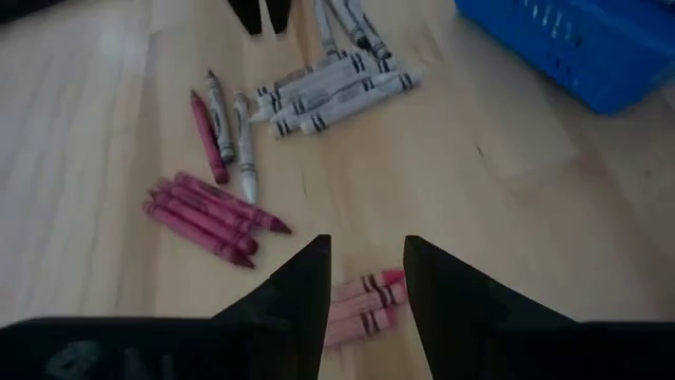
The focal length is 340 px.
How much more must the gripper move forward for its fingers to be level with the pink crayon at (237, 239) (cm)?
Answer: 7.4
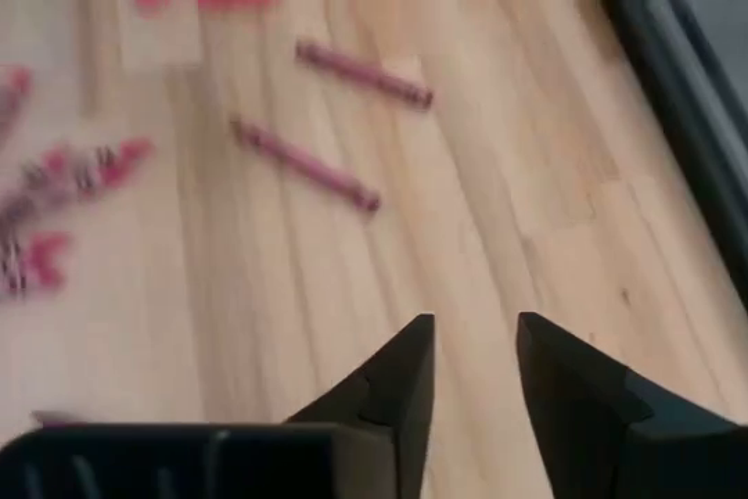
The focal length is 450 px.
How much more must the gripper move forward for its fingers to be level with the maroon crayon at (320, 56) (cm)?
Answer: 18.6
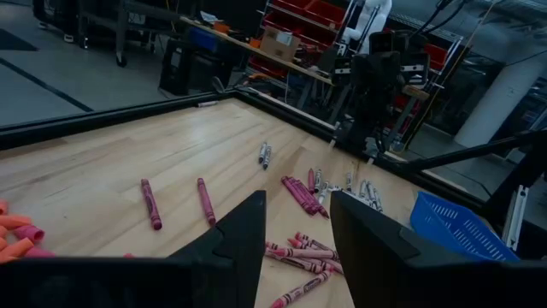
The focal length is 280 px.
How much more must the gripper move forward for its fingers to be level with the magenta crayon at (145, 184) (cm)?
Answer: 20.5
